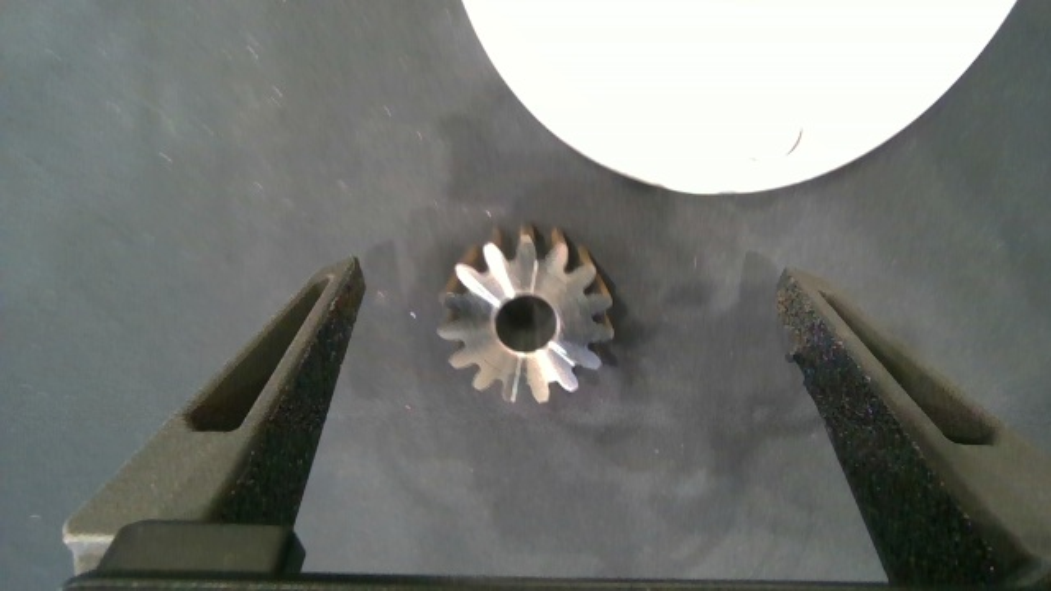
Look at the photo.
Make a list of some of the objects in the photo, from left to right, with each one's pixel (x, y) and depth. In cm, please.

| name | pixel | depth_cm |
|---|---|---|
| silver metal gear | [532, 319] | 13.2 |
| white round plate | [688, 96] | 13.1 |

